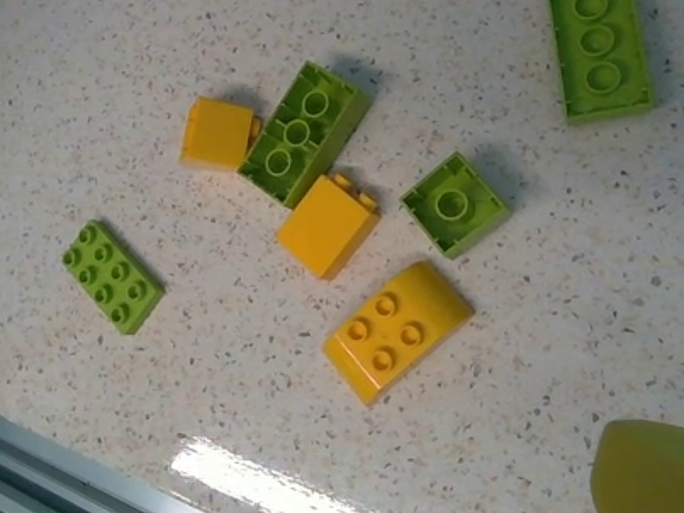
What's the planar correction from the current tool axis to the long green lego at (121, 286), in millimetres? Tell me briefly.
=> You'd move 74 millimetres left and 126 millimetres down.
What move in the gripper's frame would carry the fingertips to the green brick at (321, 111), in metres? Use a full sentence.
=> The gripper should go 0.030 metres right, 0.028 metres down and 0.238 metres forward.
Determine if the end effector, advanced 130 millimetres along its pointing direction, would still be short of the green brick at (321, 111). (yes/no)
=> Yes.
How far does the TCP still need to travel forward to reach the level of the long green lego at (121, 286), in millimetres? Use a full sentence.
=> The remaining forward travel before the fingers are even with the long green lego at (121, 286) is 237 millimetres.
